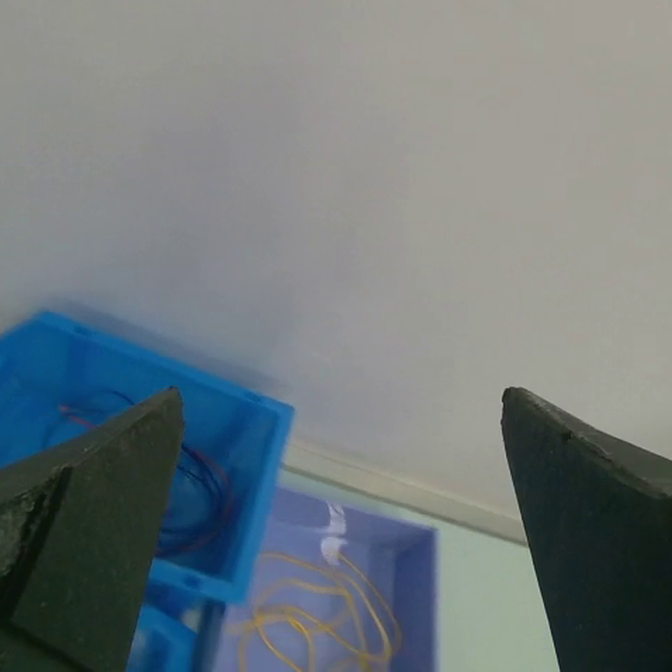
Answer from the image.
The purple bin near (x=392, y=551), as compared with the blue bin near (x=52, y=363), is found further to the right in the image.
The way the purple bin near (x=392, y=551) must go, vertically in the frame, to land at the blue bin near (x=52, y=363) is up.
